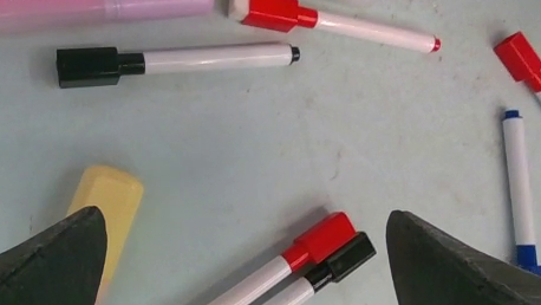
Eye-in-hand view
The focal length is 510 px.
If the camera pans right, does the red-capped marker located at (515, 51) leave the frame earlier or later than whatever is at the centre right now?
later
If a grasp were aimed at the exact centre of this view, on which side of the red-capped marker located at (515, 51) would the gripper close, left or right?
left
